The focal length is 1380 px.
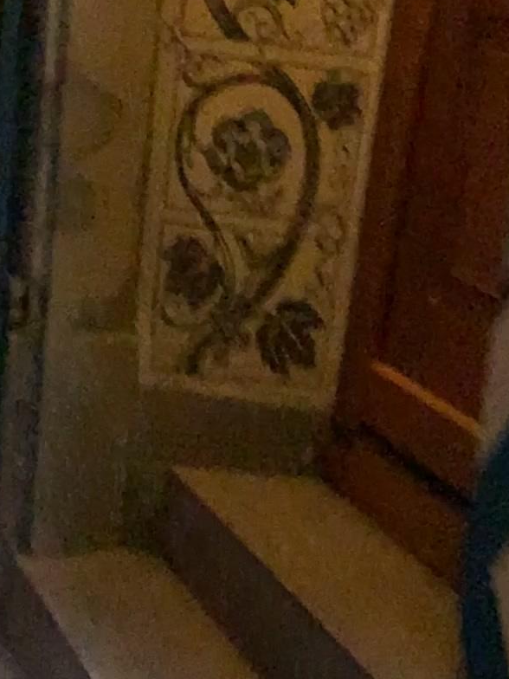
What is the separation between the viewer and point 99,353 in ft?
8.91

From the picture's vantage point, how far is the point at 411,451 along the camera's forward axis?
8.08ft

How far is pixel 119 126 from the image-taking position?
259 centimetres

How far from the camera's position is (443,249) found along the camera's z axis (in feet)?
7.79

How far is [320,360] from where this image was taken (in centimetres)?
268

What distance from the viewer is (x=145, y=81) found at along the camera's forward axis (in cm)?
255

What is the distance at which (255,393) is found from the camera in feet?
8.81
